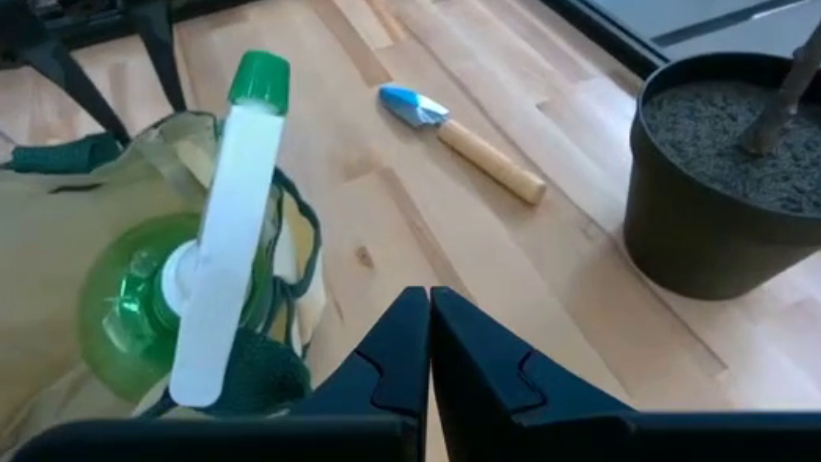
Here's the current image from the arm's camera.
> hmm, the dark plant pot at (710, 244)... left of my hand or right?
right
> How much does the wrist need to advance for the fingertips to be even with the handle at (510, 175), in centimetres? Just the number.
24.5
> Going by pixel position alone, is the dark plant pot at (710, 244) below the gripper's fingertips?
No.
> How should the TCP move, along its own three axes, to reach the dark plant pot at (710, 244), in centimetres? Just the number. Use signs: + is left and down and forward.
(-14.6, 3.9, 13.3)
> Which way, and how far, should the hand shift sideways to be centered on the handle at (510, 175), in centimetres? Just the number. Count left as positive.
-7.3
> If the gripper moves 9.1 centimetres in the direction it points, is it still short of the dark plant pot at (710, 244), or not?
Yes.
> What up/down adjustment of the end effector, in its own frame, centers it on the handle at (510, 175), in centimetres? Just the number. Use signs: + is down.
3.4
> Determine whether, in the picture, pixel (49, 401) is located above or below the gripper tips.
Below.
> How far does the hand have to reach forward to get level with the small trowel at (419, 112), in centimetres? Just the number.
31.0
